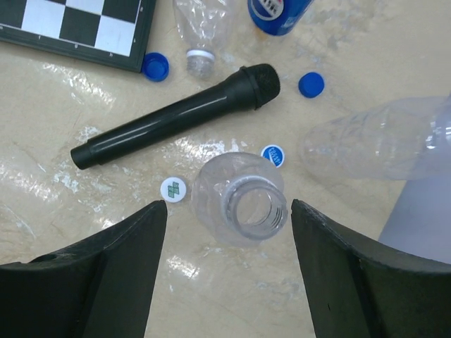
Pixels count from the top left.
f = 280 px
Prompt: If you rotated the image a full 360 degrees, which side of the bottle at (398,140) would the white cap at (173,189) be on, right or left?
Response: left

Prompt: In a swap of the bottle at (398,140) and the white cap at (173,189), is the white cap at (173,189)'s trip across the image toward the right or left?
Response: right

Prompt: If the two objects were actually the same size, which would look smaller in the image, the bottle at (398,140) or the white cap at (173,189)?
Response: the white cap

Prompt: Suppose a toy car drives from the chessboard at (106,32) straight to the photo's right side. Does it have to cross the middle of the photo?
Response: yes

